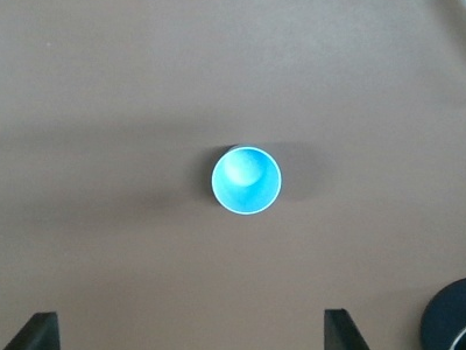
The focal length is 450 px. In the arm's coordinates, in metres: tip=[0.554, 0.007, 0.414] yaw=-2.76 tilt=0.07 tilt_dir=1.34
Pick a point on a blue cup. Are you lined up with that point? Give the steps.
Blue cup: at (247, 179)
Spot straight below the gripper: (224, 141)
Offset right in the picture ≈ 0.029 m
Offset up in the picture ≈ -0.047 m
Picture right, in the arm's axes = (cos(yaw), sin(yaw)) = (cos(-2.76), sin(-2.76)) = (-0.928, -0.372)
Picture up, in the arm's axes = (-sin(yaw), cos(yaw)) = (0.372, -0.928)
Move = offset right × picture right + offset up × picture up = 0.029 × (-0.928, -0.372) + (-0.047) × (0.372, -0.928) = (-0.044, 0.033) m
New position = tip + move = (0.554, 0.007) + (-0.044, 0.033) = (0.510, 0.040) m
Length of the move = √((-0.044)² + 0.033²) = 0.055 m
Lined up (within 0.02 m)? 0.055 ≥ 0.02, so no
